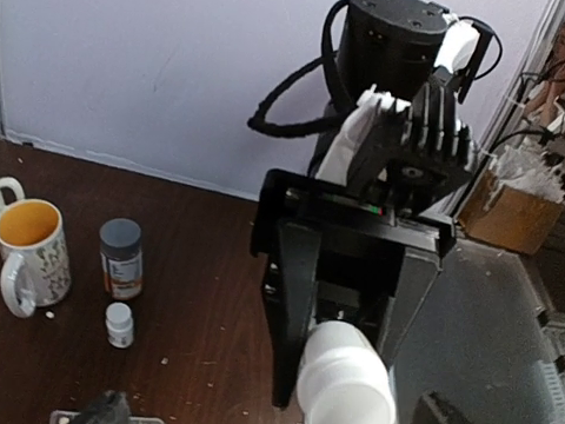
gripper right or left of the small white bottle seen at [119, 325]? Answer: right
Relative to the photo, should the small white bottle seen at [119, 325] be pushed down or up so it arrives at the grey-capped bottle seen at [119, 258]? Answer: up
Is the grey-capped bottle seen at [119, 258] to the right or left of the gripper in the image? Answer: left
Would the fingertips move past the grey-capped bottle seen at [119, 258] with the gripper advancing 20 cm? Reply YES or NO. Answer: NO
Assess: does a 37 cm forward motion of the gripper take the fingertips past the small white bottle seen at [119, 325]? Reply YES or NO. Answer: YES
